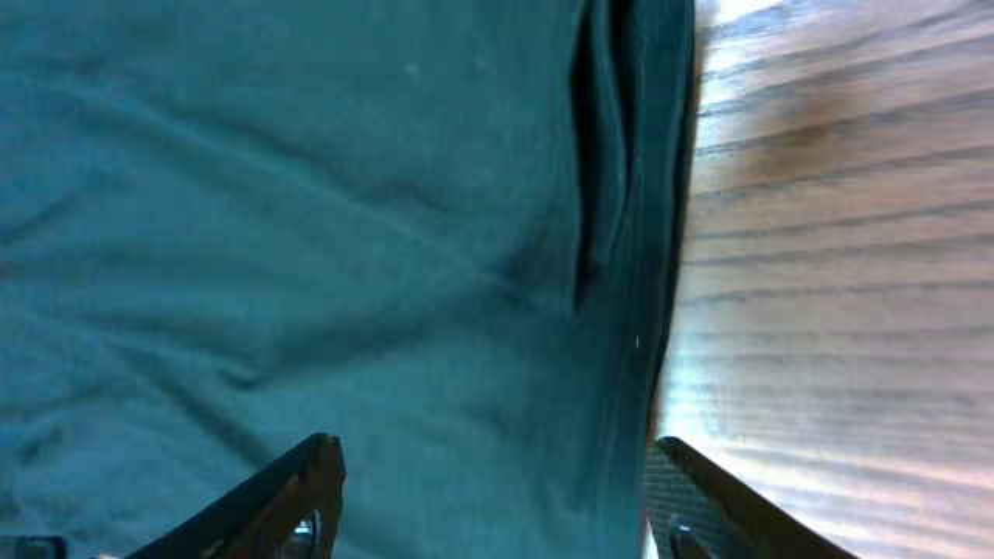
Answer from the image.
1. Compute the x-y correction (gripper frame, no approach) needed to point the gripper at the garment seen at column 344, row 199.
You'd move 5.1cm left and 2.4cm up.
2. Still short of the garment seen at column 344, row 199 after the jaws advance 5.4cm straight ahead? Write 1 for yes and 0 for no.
1
